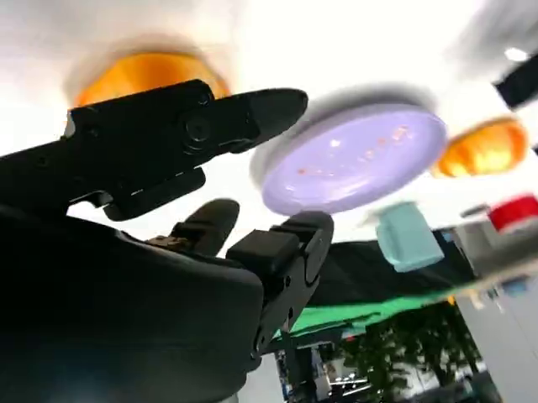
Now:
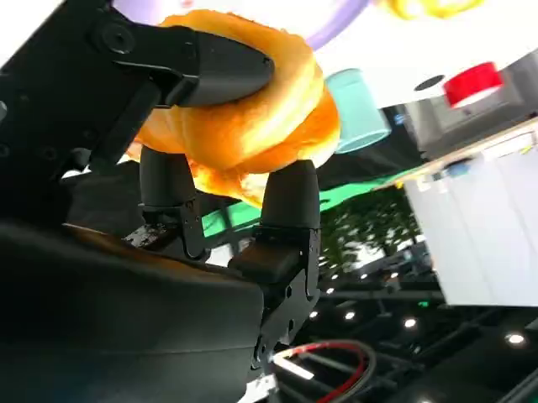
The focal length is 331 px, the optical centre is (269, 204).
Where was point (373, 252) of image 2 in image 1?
[426, 378]
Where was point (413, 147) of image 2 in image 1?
[463, 264]
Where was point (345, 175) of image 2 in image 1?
[398, 288]
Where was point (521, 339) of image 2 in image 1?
out of view
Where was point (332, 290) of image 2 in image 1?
out of view
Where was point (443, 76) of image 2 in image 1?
[486, 205]
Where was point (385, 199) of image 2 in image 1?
[436, 316]
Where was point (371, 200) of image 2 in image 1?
[421, 316]
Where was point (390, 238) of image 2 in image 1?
[445, 363]
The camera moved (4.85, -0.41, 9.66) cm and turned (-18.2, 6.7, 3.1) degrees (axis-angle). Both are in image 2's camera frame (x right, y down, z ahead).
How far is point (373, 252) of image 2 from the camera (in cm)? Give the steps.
In image 1: (426, 378)
Lens distortion: small
With the camera's turn undone = (426, 378) rotated by (18.2, -6.7, -3.1) degrees = (373, 249)
Disparity in y = 249 - 252 = -3 px, too small to triangulate
Estimated depth ≈ 418.1 cm
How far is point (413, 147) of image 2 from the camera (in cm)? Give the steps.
In image 1: (463, 264)
Lens distortion: small
With the camera's turn undone = (463, 264) rotated by (18.2, -6.7, -3.1) degrees = (414, 148)
Disparity in x = 414 - 413 = 1 px, too small to triangulate
Estimated depth ≈ 105.1 cm
